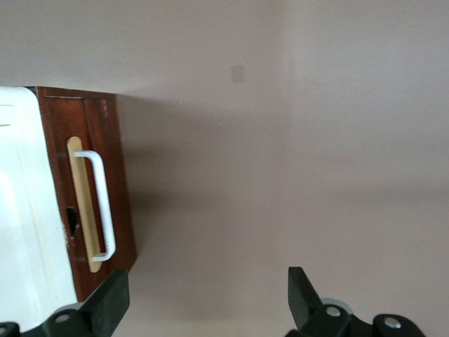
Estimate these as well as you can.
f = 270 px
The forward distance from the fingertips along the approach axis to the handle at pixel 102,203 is 22.6 cm.
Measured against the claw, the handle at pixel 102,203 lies left.
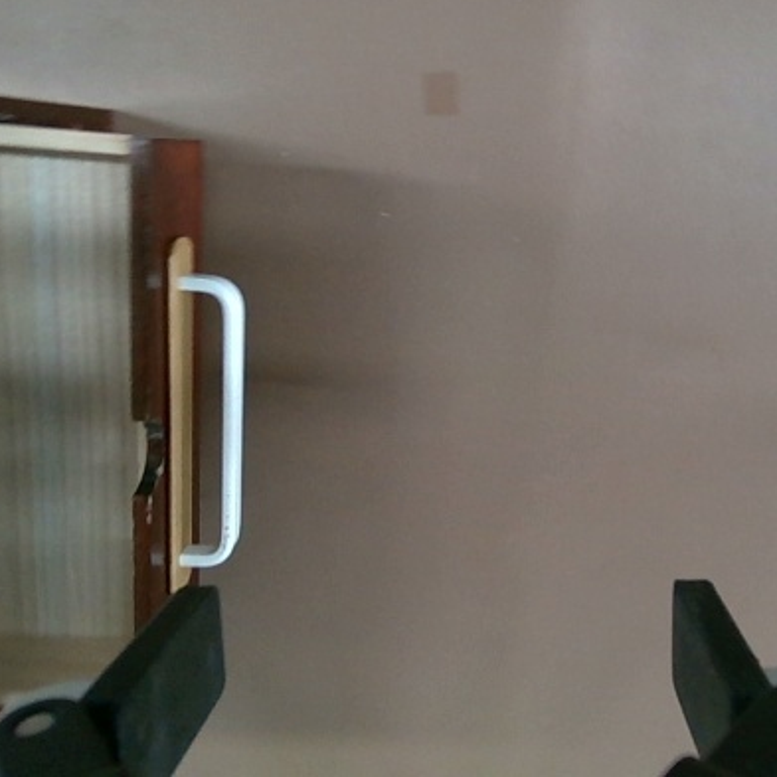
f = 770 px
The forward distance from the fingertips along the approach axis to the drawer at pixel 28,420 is 28.3 cm.
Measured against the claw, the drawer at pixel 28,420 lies left.
